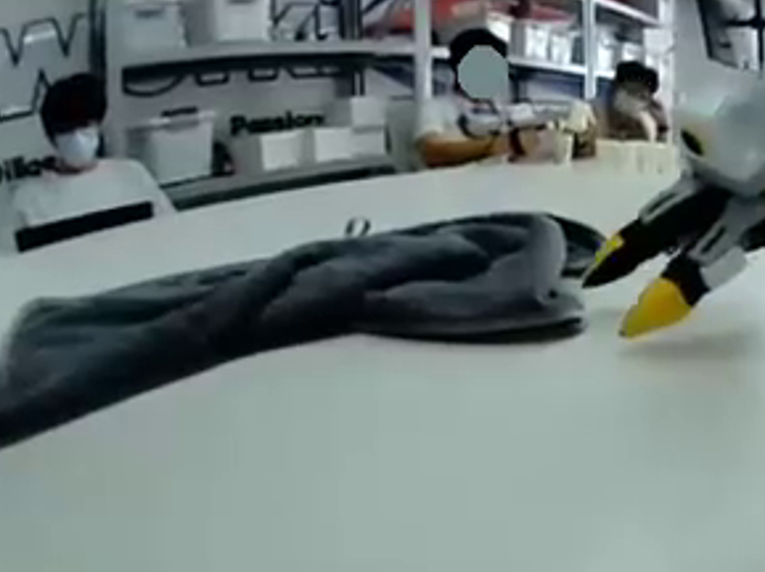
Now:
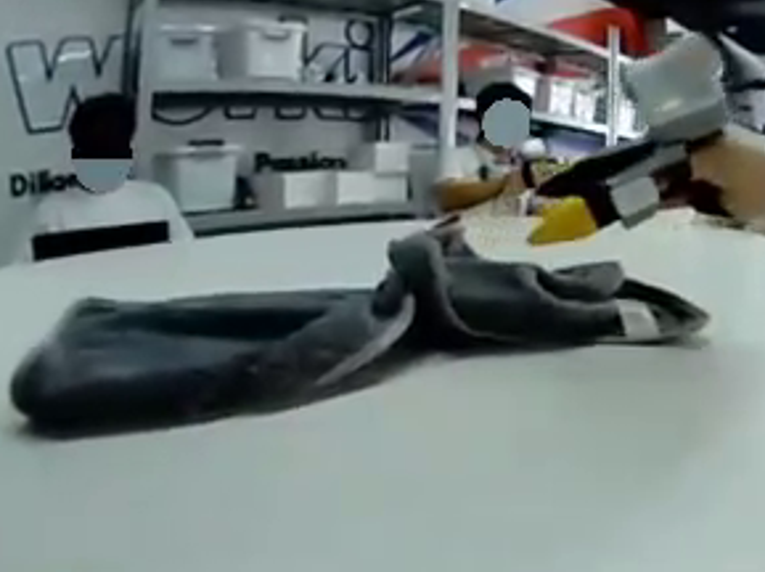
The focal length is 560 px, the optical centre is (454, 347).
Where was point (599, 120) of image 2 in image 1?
[577, 61]
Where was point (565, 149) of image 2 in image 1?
[542, 91]
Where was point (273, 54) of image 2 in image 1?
[242, 17]
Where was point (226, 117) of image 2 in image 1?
[198, 84]
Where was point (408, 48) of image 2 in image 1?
[379, 0]
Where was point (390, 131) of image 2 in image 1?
[364, 85]
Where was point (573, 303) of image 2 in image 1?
moved
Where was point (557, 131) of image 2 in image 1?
[534, 74]
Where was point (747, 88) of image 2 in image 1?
[727, 26]
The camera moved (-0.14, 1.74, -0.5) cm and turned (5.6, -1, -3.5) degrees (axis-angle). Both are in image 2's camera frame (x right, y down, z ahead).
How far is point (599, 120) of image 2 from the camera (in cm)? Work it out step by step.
Same point in image 1: (577, 61)
Lens distortion: too large to triangulate
Depth ≈ 373.9 cm
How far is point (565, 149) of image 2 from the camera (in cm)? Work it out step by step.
Same point in image 1: (542, 91)
Lens distortion: too large to triangulate
Depth ≈ 377.4 cm
